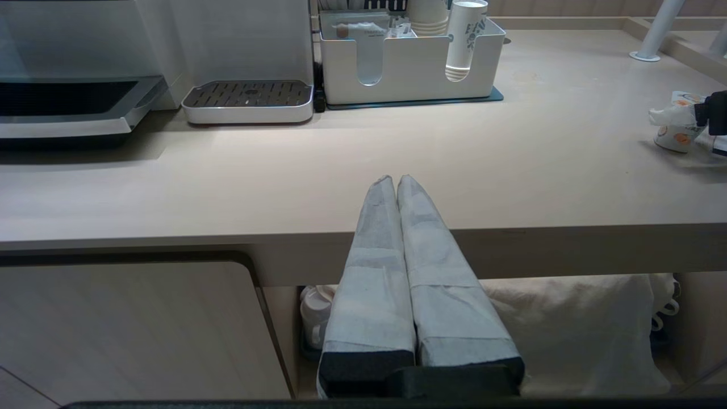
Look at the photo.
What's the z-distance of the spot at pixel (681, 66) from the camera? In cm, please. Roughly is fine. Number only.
74
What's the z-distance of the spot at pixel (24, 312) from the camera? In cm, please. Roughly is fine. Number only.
46
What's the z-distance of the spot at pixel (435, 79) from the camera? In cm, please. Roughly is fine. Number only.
58
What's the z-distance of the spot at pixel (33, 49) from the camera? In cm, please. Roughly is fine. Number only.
50
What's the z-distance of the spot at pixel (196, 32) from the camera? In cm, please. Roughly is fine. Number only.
54
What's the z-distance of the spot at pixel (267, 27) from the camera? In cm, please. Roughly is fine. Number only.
54
